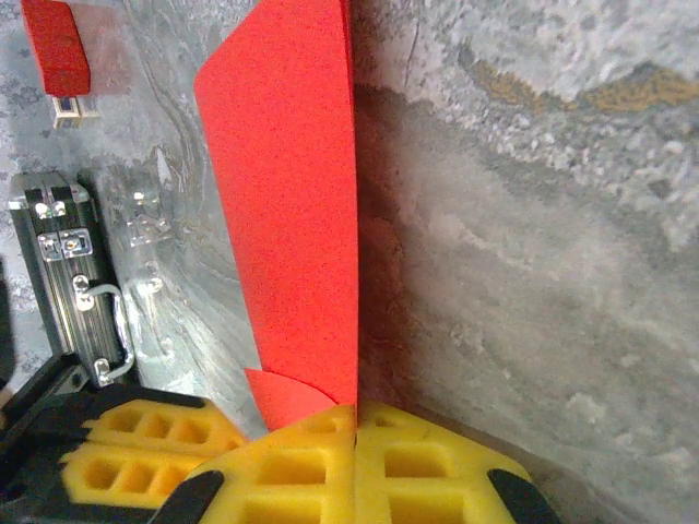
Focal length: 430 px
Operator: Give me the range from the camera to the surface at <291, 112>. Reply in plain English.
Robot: Maybe 4.2 inches.
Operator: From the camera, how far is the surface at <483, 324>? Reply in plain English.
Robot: I'd say 3.0 inches.
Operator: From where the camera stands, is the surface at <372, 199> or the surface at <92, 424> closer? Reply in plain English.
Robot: The surface at <372, 199> is nearer the lens.
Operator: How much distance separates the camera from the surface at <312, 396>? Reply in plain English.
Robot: I'd estimate 5.3 inches.
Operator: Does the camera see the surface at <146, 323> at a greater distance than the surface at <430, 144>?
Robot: Yep.
